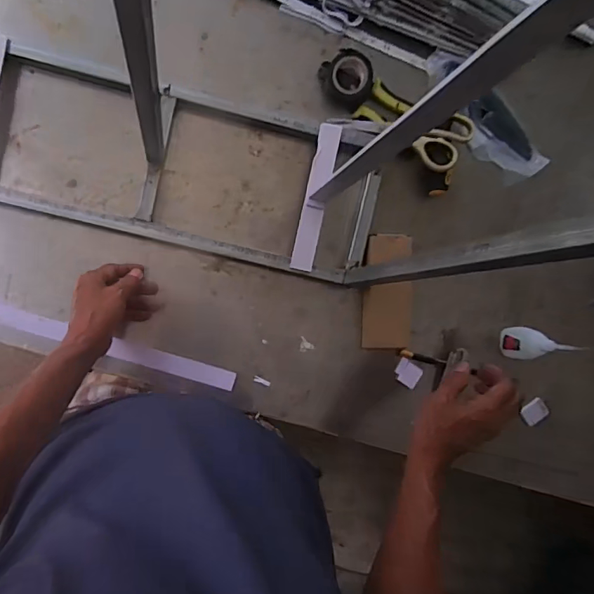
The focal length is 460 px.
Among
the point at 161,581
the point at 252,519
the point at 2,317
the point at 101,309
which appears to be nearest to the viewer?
the point at 161,581

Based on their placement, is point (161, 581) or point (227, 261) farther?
point (227, 261)

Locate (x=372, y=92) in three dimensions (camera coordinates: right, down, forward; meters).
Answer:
(0.090, -0.270, 0.682)

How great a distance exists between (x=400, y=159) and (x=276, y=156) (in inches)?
6.61

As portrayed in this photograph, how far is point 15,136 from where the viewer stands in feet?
1.867

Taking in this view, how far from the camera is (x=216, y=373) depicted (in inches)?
24.74

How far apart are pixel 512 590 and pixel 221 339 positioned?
1.475 m

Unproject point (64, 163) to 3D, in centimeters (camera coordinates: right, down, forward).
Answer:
(-31.6, -17.6, 59.1)

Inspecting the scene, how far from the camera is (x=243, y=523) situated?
0.949ft

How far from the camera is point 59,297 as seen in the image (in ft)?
1.905

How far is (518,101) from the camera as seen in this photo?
786 mm

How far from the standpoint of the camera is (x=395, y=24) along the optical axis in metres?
0.695

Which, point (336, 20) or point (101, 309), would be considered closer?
point (101, 309)

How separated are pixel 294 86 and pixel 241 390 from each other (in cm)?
42.4

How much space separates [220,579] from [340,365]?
1.494 ft

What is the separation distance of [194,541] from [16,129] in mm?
569

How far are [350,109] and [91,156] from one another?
1.176ft

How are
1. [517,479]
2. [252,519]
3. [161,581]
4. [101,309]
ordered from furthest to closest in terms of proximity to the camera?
[517,479], [101,309], [252,519], [161,581]

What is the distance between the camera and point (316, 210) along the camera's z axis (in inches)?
25.32

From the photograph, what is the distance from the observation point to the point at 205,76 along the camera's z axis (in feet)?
2.084

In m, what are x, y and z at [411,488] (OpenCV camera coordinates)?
(0.121, 0.218, 0.528)

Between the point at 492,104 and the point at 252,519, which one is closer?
the point at 252,519

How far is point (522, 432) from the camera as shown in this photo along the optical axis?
2.424 ft
